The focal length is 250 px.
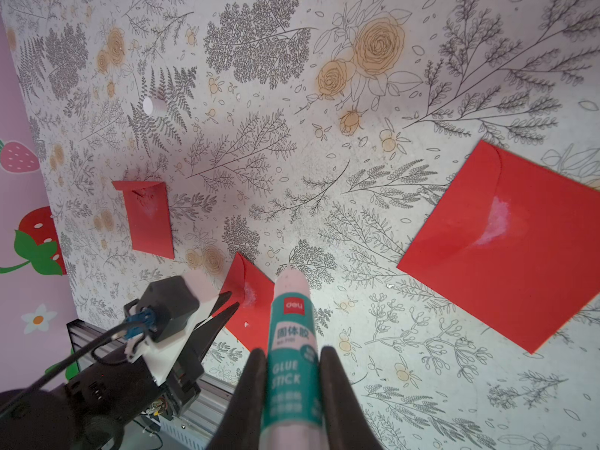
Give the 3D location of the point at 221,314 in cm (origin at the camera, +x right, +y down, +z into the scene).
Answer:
(-9.2, 9.7, 29.1)

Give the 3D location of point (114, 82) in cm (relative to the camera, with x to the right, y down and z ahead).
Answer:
(-28.2, -20.1, 36.7)

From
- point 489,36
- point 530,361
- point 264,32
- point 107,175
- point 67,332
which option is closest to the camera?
point 489,36

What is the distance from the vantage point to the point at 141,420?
0.539 meters

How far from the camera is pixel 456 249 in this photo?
0.681ft

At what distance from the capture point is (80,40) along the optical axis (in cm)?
38.6

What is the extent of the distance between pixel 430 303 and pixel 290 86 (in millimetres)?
228

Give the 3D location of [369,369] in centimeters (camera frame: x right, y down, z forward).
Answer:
(7.2, 14.1, 26.9)

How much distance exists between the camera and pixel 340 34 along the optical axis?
215 millimetres

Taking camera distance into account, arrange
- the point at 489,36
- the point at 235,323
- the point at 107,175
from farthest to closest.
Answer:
the point at 107,175, the point at 235,323, the point at 489,36

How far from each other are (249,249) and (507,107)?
26.6 cm

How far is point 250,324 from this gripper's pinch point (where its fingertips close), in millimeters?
260

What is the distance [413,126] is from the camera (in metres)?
0.205

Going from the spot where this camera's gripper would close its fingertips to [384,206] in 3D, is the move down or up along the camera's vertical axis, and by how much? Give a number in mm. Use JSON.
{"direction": "up", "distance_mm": 65}

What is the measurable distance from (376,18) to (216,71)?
0.573ft

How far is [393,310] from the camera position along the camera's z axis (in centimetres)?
24.4

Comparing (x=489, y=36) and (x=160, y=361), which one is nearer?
(x=489, y=36)

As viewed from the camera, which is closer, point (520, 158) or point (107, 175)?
point (520, 158)

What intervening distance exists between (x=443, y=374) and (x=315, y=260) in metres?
0.150

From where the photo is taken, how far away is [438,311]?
22.6 centimetres

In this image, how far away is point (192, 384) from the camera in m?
0.236

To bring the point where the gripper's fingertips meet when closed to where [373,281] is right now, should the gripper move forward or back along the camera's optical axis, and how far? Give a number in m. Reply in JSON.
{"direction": "forward", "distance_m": 0.151}

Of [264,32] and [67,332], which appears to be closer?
[264,32]

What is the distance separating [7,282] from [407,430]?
82.9 centimetres

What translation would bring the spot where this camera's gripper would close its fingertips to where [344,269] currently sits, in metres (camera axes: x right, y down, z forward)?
(0.048, -0.007, 0.162)

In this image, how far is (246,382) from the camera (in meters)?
0.076

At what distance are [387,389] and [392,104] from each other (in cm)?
25.7
